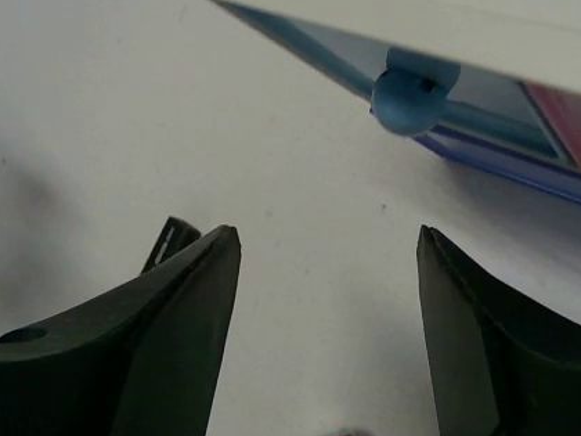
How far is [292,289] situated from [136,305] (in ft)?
0.655

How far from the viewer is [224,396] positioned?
308mm

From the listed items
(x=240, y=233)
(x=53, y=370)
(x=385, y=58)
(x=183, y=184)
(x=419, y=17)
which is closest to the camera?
(x=53, y=370)

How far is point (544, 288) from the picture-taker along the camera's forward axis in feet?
0.719

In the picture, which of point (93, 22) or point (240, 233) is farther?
point (93, 22)

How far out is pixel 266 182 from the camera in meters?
0.312

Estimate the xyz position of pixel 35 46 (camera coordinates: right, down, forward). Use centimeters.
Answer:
(-21.7, -14.7, 47.7)

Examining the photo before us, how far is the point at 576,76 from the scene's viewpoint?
0.074 meters

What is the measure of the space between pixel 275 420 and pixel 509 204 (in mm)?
161

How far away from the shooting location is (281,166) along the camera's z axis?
0.307m

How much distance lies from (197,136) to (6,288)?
21.4cm

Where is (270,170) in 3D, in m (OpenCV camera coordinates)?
(-0.011, -0.027, 0.311)

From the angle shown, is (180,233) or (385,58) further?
(180,233)

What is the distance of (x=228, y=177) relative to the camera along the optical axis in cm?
32.9

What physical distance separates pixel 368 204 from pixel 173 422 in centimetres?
18.4

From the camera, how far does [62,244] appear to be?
0.412 metres

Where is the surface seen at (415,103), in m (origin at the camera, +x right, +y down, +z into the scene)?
(0.030, -0.028, 0.128)

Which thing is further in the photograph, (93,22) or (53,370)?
(93,22)

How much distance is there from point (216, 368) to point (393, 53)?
0.085 m

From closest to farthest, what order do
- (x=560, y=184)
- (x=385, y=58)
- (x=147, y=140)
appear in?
(x=385, y=58), (x=560, y=184), (x=147, y=140)

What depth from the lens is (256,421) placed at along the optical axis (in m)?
0.294

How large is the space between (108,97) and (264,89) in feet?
0.477

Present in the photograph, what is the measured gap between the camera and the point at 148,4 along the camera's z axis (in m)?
0.397
